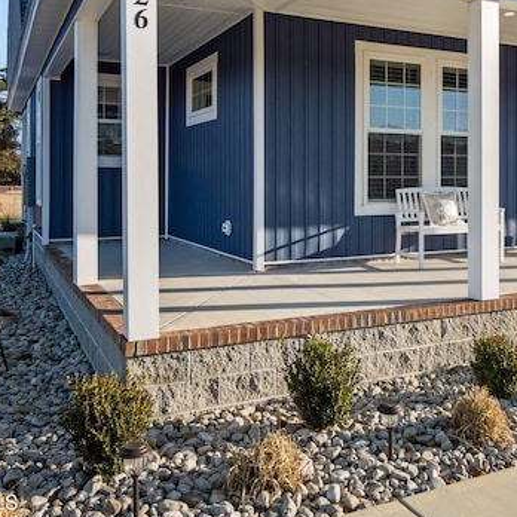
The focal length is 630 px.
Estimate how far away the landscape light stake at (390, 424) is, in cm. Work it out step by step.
Endpoints: (382, 399), (394, 459)
Physical span ≈ 29.1 cm
Apparent span = √((394 − 382)² + (459 − 399)²) = 61 px
Distance = focal length × physical span / apparent span = 630 × 29.1 / 61 = 300.5 cm
